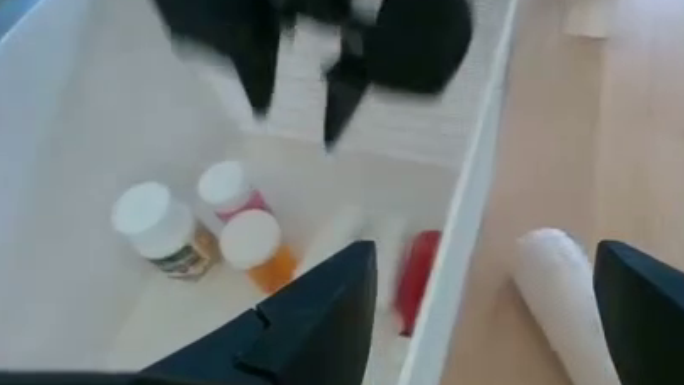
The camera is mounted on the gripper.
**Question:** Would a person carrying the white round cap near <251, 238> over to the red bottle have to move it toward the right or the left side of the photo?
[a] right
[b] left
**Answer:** a

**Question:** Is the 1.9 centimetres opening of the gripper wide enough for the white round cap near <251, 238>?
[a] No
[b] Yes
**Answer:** a

